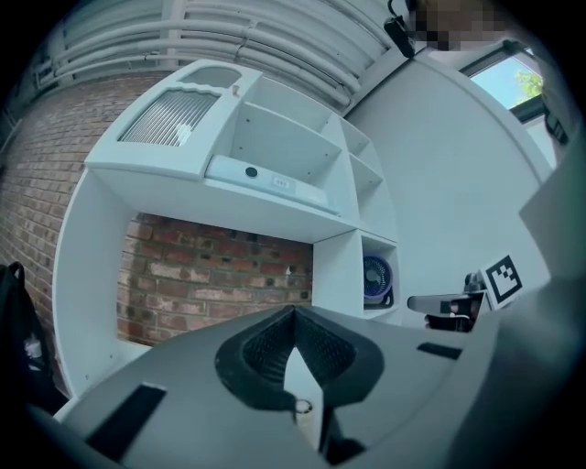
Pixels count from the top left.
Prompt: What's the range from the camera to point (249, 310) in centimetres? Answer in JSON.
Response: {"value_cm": 49.5}

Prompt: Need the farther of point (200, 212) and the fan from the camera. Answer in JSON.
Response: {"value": "fan"}

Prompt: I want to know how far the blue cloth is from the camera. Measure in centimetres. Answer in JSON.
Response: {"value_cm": null}

